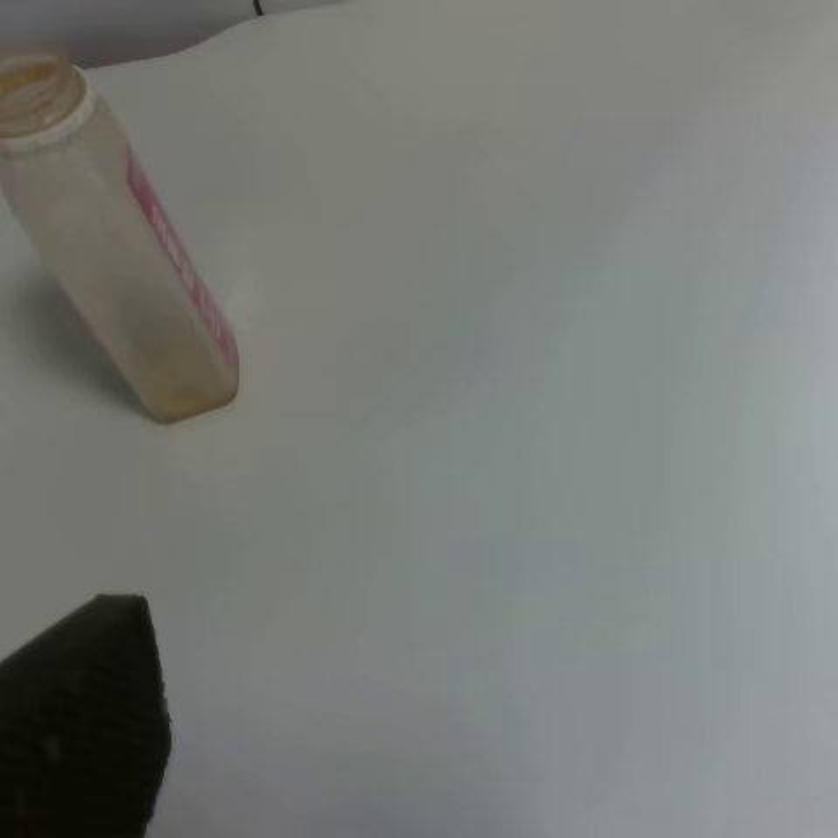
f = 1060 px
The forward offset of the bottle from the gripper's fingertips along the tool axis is 247mm.
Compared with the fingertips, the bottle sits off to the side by 148mm to the left.
